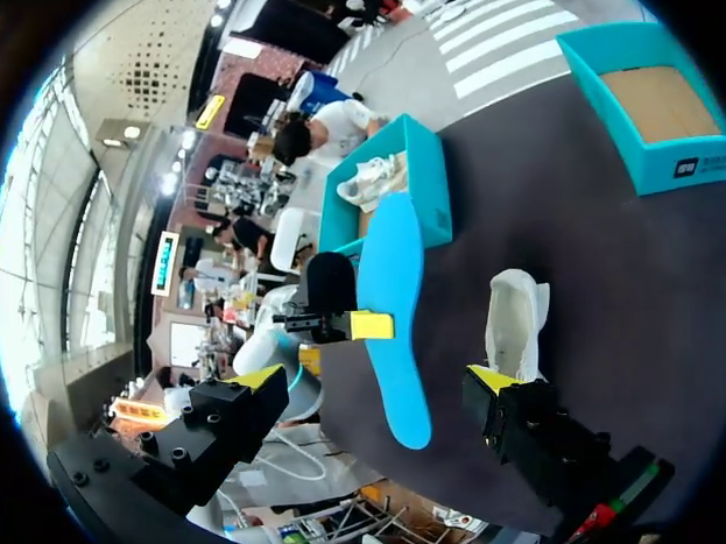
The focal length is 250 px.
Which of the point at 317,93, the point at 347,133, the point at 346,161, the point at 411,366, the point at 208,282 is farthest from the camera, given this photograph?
the point at 208,282

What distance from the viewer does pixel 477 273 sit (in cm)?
44.9

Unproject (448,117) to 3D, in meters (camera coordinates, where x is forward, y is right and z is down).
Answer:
(1.550, 0.640, -1.213)

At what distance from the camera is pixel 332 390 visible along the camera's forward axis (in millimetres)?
805

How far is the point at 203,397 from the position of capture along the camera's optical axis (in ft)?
0.211

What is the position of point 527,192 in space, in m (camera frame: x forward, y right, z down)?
(0.375, 0.310, -0.155)

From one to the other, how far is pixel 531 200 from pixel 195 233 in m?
6.818

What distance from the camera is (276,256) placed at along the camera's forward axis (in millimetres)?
1563

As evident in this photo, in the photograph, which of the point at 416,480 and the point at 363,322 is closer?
the point at 363,322

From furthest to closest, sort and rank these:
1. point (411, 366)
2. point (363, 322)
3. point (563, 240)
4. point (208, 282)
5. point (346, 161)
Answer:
point (208, 282) → point (346, 161) → point (563, 240) → point (363, 322) → point (411, 366)

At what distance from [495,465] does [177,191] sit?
708.7 centimetres

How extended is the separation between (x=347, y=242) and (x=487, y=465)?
0.720m

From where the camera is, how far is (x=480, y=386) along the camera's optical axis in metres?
0.080

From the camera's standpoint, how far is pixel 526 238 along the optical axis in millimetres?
372

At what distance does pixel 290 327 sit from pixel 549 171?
1.640ft

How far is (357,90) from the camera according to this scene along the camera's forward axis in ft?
9.704

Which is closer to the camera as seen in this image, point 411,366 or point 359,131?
point 411,366

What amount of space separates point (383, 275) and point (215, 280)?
3.611 metres

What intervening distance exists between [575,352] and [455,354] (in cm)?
24.7

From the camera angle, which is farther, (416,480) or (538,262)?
(416,480)

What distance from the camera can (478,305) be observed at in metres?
0.437

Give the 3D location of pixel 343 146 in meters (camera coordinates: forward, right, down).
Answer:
(1.404, -0.132, -0.794)

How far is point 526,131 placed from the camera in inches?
14.63
